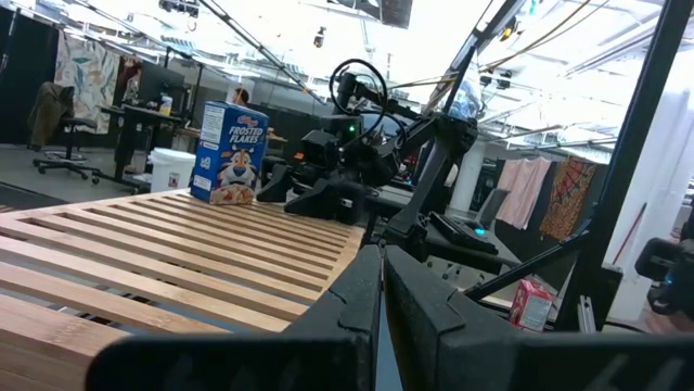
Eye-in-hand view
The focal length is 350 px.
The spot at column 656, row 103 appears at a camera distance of 670 millimetres.
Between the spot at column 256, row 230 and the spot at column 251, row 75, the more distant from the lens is the spot at column 251, row 75.
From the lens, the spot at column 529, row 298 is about 587 millimetres away.
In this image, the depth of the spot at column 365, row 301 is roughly 69 millimetres.
